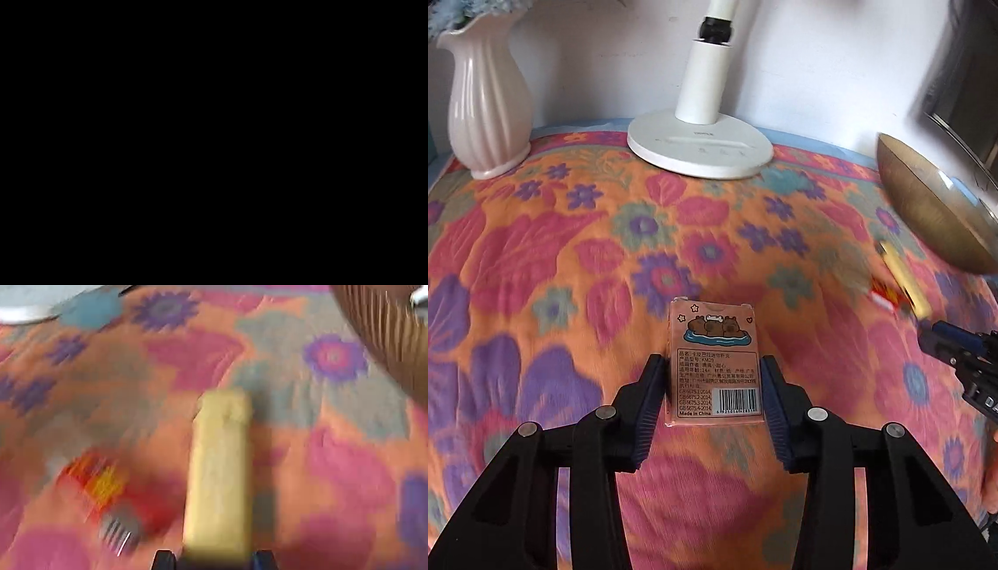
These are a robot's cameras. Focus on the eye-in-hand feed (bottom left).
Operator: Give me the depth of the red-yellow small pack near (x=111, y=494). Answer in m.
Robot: Measured from the camera, the red-yellow small pack near (x=111, y=494) is 0.135m away.
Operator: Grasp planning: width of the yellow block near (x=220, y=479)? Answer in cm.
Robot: To grasp the yellow block near (x=220, y=479), the gripper must open about 2.4cm.
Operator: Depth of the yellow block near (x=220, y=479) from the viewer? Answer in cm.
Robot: The depth of the yellow block near (x=220, y=479) is 13.6cm.
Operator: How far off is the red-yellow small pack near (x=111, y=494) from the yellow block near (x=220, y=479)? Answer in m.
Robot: Taking depth into account, the yellow block near (x=220, y=479) and the red-yellow small pack near (x=111, y=494) are 0.042m apart.
